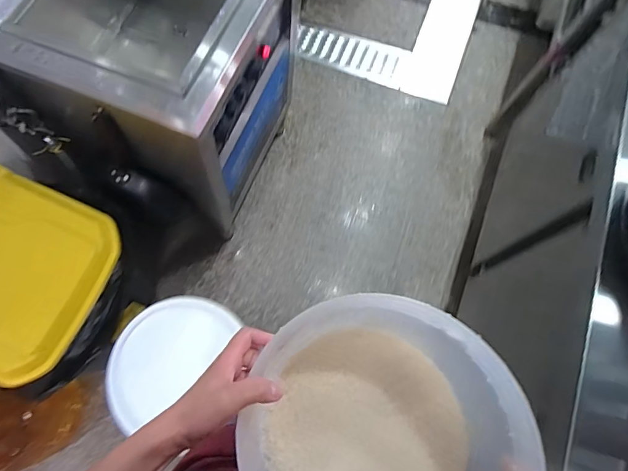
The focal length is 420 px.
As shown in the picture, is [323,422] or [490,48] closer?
[323,422]

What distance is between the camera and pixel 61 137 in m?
0.991

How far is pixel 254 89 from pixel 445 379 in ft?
2.718

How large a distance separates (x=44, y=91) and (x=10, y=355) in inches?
24.42

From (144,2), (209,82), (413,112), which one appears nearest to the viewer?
(209,82)

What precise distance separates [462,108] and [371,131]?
0.393m

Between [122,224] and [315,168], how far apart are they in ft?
2.616

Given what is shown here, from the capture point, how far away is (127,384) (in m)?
0.963

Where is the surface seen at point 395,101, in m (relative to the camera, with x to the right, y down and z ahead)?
(0.314, -0.542, 1.742)

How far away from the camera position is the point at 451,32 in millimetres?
1920

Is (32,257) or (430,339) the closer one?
(430,339)

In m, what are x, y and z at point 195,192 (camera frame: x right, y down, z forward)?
(-0.338, -0.121, 1.143)

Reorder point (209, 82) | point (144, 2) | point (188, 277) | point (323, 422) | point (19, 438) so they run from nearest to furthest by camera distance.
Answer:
1. point (323, 422)
2. point (209, 82)
3. point (19, 438)
4. point (144, 2)
5. point (188, 277)

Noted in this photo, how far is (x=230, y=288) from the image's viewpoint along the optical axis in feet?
4.712

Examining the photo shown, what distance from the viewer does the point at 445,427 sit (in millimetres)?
510

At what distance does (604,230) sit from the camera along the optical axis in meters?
0.766

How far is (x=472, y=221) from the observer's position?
1597 millimetres

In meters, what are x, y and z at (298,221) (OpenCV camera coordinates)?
(-0.070, -0.055, 1.547)

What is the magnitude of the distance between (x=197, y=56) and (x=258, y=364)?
66.8cm

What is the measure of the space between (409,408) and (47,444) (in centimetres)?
107.5

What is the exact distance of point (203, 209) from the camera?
120.1 cm

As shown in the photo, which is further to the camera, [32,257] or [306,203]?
[306,203]

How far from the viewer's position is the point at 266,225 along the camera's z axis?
4.983ft
